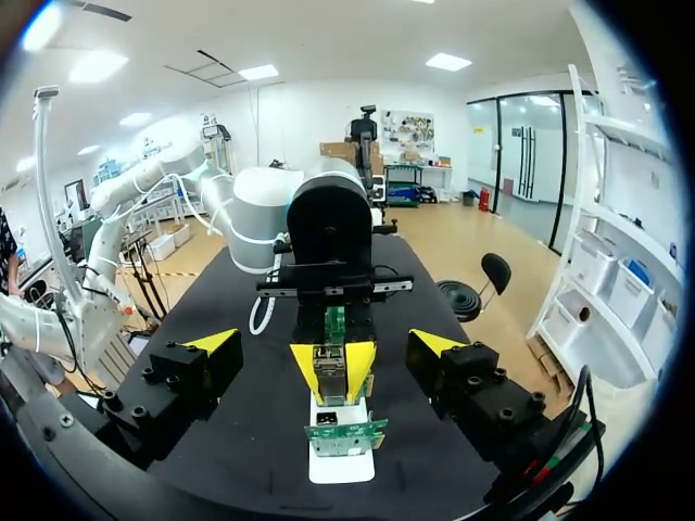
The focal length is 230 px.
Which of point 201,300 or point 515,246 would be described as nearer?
point 201,300

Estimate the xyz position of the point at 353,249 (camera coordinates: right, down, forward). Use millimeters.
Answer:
(18, -3, 195)

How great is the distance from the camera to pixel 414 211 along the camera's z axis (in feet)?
11.604

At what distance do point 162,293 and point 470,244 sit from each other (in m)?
3.437

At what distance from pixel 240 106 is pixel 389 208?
3187 mm

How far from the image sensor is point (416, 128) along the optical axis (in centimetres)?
356.5

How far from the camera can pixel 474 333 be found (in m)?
1.233

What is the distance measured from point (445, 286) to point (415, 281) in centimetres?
72.5

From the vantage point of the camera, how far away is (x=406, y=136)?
11.909ft

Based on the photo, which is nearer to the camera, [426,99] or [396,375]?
[396,375]

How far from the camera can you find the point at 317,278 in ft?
0.634

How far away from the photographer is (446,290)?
1.133 meters

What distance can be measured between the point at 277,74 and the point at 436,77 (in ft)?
9.111

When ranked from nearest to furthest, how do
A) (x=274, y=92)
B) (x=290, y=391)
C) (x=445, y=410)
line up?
1. (x=445, y=410)
2. (x=290, y=391)
3. (x=274, y=92)

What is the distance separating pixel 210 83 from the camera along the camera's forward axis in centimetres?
268.8

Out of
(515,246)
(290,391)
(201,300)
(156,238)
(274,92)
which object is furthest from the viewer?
(274,92)

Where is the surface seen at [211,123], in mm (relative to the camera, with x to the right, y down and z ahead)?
(-2257, -2418, 3325)

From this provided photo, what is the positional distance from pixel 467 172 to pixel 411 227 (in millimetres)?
2424

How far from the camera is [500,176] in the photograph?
10.457 feet

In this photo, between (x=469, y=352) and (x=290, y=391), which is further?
(x=290, y=391)

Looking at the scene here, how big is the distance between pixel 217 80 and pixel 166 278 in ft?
10.677

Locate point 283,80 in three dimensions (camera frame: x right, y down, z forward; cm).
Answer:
(-85.3, -302.0, 311.8)

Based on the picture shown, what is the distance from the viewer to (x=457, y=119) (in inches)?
135.83
